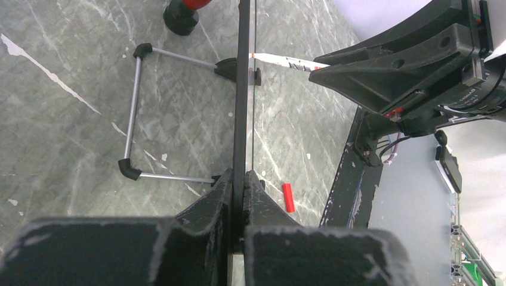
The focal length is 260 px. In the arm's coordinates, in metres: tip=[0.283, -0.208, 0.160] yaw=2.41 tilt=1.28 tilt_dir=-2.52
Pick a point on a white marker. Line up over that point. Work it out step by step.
White marker: pixel (306, 65)
Where the gripper would land: (159, 198)
Offset right in the image: about 0.082 m
Offset up in the image: about 0.121 m
Image right, in the arm's axes = (cos(yaw), sin(yaw)) = (cos(2.41), sin(2.41)) = (-0.744, 0.668)
Image up, in the arm's axes = (-sin(yaw), cos(yaw)) = (-0.668, -0.744)
Move = offset right * image right + offset up * image up = 0.082 * (-0.744, 0.668) + 0.121 * (-0.668, -0.744) = (-0.142, -0.035) m
Goal = tip + move = (0.283, -0.208) + (-0.142, -0.035) = (0.141, -0.243) m
Distance to move = sqrt((-0.142)^2 + (-0.035)^2) = 0.146 m
Lined up before moving (within 0.02 m)? 0.146 >= 0.02, so no
